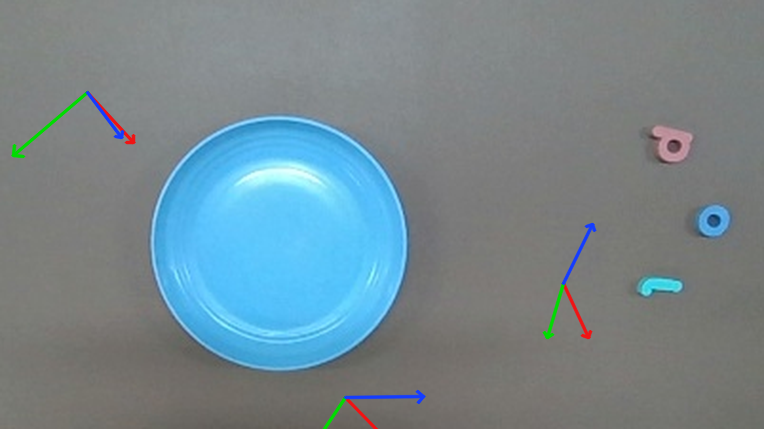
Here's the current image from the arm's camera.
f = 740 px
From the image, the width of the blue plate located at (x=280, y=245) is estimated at 19.9 cm.
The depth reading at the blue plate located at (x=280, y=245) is 58.8 cm.
